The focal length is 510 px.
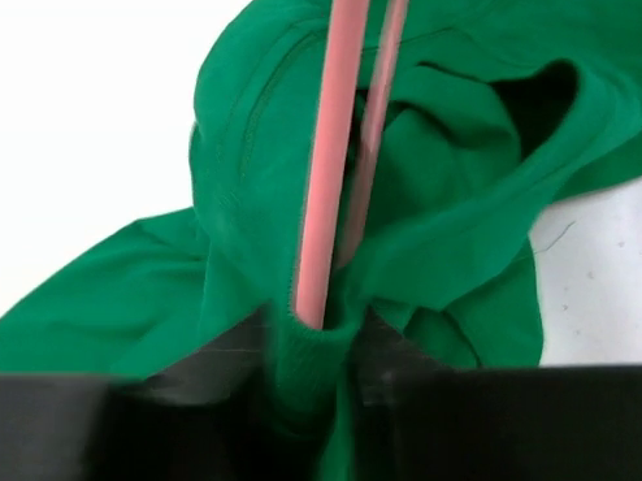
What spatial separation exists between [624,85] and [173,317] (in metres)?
0.250

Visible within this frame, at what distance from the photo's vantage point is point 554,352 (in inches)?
9.98

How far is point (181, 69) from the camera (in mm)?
307

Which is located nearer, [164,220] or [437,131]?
[437,131]

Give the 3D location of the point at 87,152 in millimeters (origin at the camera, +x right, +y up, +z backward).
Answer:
(-147, 56, -324)

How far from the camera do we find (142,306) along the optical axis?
0.958 feet

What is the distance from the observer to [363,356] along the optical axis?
87 mm

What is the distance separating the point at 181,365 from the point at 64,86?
0.306 meters

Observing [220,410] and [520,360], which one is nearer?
[220,410]

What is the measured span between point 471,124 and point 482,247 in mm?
57

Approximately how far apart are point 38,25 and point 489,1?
28.4 cm

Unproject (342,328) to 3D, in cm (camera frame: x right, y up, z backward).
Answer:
(0.4, -1.7, -10.1)

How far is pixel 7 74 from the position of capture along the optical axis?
34.0cm

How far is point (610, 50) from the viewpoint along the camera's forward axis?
0.222m

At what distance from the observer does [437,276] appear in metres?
0.177

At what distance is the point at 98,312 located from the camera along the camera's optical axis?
11.77 inches

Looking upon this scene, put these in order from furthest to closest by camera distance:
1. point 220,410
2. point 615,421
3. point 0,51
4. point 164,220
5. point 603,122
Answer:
point 0,51, point 164,220, point 603,122, point 220,410, point 615,421

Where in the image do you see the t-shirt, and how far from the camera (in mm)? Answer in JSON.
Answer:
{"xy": [464, 186], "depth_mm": 213}

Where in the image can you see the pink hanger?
(337, 121)
